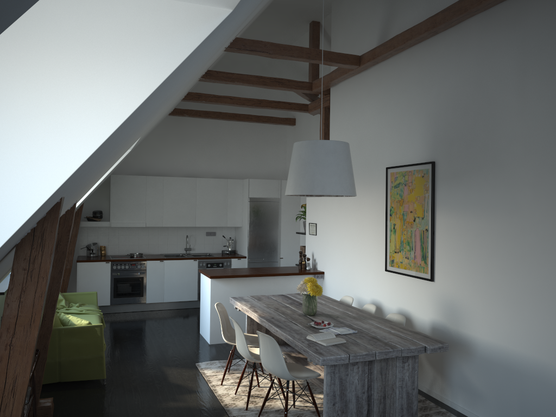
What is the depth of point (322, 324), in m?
4.248
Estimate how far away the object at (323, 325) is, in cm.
425.1
